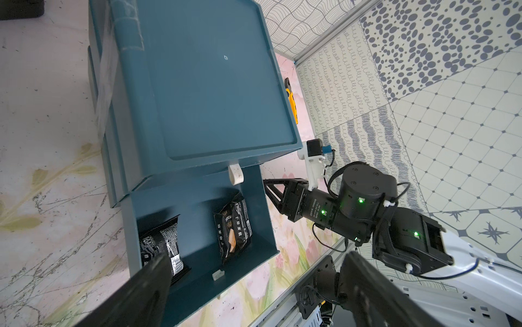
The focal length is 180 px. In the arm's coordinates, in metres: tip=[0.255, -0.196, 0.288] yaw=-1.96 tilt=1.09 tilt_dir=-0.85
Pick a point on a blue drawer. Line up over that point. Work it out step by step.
Blue drawer: pixel (202, 110)
Going straight down, the gripper lands at: (144, 257)
Error right in the picture: about -0.025 m (as if seen from straight overhead; perspective puts the point's pixel right of the landing spot)
Error up in the picture: about 0.106 m
Picture right, in the arm's axes = (cos(yaw), sin(yaw)) = (cos(-1.96), sin(-1.96)) = (-0.379, -0.925)
Picture up, in the arm's axes = (-sin(yaw), cos(yaw)) = (0.925, -0.379)
Move = error right * picture right + error up * picture up = -0.025 * (-0.379, -0.925) + 0.106 * (0.925, -0.379) = (0.108, -0.017) m
Target = tip + move = (0.255, -0.196) + (0.108, -0.017) = (0.363, -0.213) m
Distance to move = sqrt(0.108^2 + (-0.017)^2) = 0.109 m
Already lined up (within 0.02 m)? 0.109 >= 0.02, so no
